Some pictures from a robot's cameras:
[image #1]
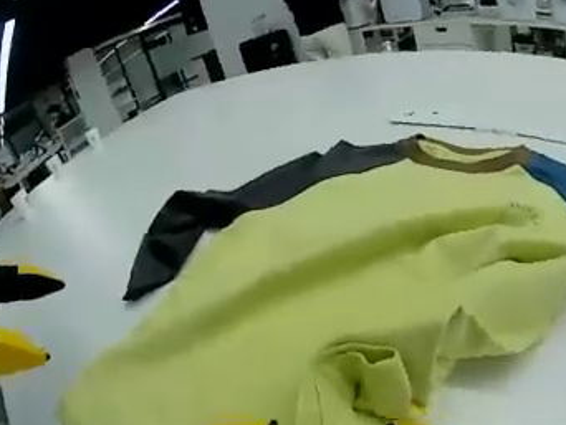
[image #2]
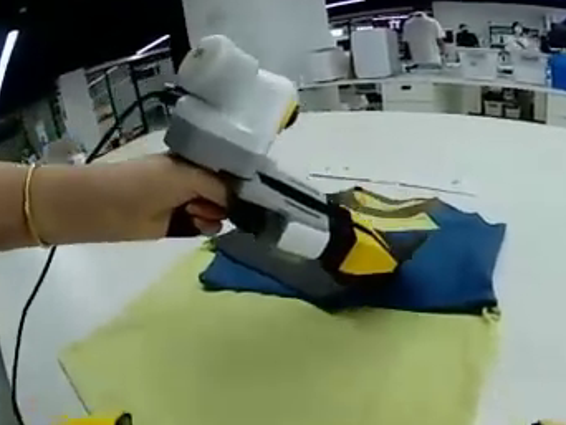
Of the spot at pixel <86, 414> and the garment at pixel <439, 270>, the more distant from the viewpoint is the garment at pixel <439, 270>.
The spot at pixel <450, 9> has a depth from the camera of 197.5 inches.
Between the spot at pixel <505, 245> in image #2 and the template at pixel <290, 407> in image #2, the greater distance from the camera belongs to the spot at pixel <505, 245> in image #2.
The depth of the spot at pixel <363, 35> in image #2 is 91.0 inches.
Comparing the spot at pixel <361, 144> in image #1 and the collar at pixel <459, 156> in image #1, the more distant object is the spot at pixel <361, 144> in image #1.
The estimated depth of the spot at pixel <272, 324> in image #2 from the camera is 11.5 inches.
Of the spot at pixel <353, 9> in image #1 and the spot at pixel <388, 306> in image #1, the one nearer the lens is the spot at pixel <388, 306> in image #1.
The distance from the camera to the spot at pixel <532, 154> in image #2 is 22.2 inches.
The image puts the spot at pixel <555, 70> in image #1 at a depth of 21.6 inches.
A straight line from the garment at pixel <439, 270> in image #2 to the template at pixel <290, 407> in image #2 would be 7.4 inches long.
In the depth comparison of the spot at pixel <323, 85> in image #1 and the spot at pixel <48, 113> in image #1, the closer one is the spot at pixel <323, 85> in image #1.
